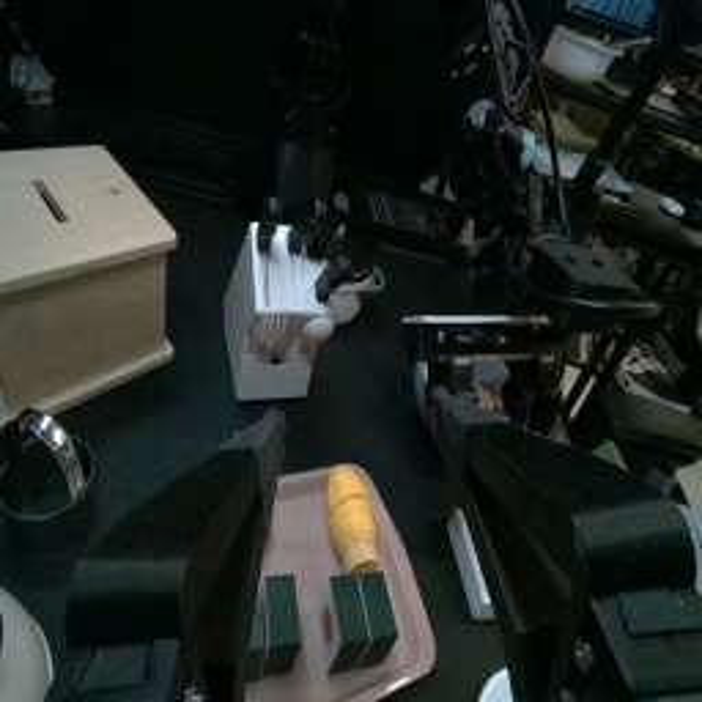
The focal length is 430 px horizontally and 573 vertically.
The Euclidean distance from the metal bowl @ 34,467 to the white holder @ 275,319 measures 19 cm.
Looking at the pink tray @ 415,651 and the spot at 116,105, the camera sits closer to the pink tray @ 415,651.
The distance between the lens and the white holder @ 275,319 is 37 cm.
Seen from the camera, the wooden box @ 72,261 lies at a depth of 32 cm.
The wooden box @ 72,261 and the pink tray @ 415,651 are 33 cm apart.
From the look of it, the metal bowl @ 34,467 is 30 cm from the camera.
The camera sees the spot at 486,634 at a depth of 34 cm.
Between the spot at 429,640 and the spot at 201,294, the more distant from the lens is the spot at 201,294.
